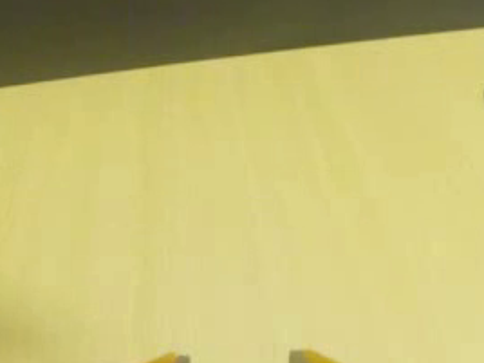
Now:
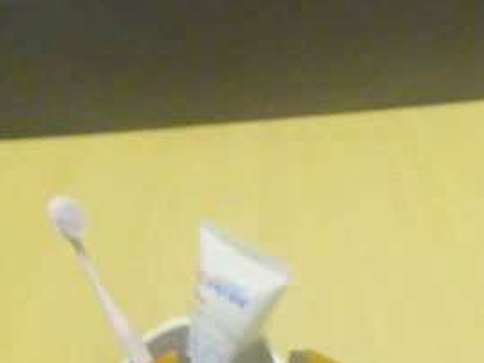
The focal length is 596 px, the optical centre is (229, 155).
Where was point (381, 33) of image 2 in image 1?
out of view
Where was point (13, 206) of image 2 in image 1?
out of view
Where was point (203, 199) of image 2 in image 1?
[82, 151]
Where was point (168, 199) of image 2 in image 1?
[46, 153]
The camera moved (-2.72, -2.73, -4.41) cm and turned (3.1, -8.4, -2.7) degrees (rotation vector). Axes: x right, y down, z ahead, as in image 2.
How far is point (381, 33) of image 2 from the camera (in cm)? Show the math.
In image 1: out of view, so can't triangulate
Depth by eye ≈ 58.2 cm
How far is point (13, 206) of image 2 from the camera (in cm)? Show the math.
In image 1: out of view, so can't triangulate
Depth by eye ≈ 58.1 cm
